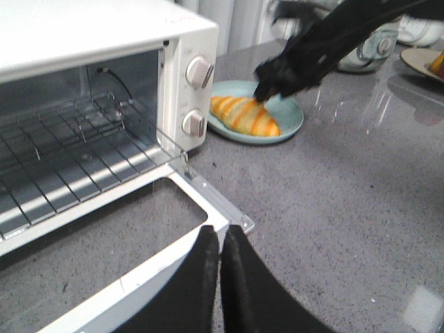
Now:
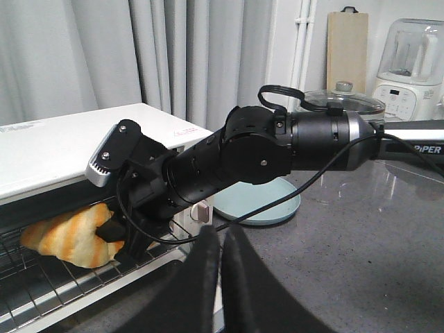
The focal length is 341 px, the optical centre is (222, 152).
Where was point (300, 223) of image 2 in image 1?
[299, 142]
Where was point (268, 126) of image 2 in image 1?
moved
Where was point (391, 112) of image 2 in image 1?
[400, 26]
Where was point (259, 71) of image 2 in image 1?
out of view
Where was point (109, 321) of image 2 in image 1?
[87, 241]
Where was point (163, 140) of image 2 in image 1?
[151, 29]
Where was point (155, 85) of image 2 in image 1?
out of view
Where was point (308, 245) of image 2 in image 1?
[307, 167]
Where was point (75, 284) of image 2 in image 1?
[45, 200]
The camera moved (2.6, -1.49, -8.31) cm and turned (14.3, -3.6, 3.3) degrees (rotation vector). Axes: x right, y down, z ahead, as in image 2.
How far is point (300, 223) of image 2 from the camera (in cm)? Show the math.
Match in image 1: (299, 142)
Lens distortion: small
Without the rotation = (299, 142) rotated by (-14.3, 3.6, -3.3) degrees = (326, 224)
Parallax in x = 326 - 300 = 26 px
Pixels from centre = 326 - 222 = 104 px
Depth = (focal length * move right - pixels from centre * move ahead) / parallax = (341 * 2.6 - 104 * (-8.31)) / 26 = (886.6 - (-864.24)) / 26 = 1750.84 / 26 = 67.3 cm
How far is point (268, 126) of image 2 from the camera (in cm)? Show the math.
Match in image 1: it moved, so can't triangulate
Depth: about 29.6 cm
